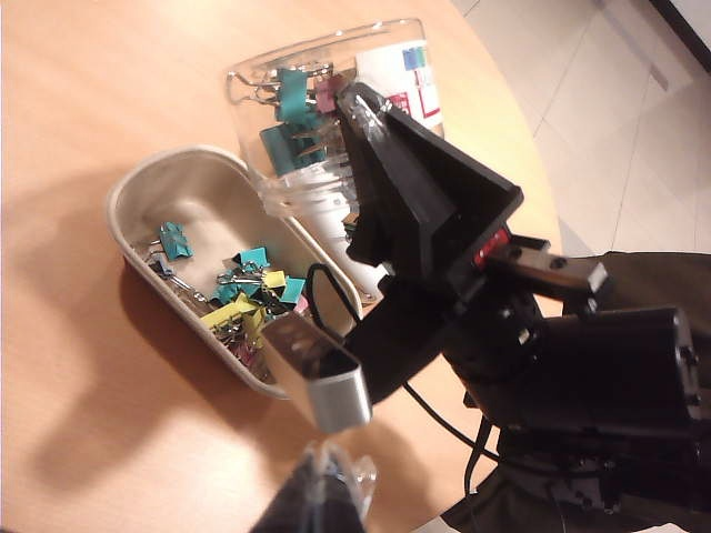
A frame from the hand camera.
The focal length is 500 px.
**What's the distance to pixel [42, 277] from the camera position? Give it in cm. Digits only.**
31.7

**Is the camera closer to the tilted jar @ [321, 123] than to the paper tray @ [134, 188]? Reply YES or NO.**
YES

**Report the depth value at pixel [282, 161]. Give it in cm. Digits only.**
21.9

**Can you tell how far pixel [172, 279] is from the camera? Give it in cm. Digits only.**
35.5

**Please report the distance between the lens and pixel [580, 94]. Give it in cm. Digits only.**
267.2

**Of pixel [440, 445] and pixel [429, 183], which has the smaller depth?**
pixel [429, 183]

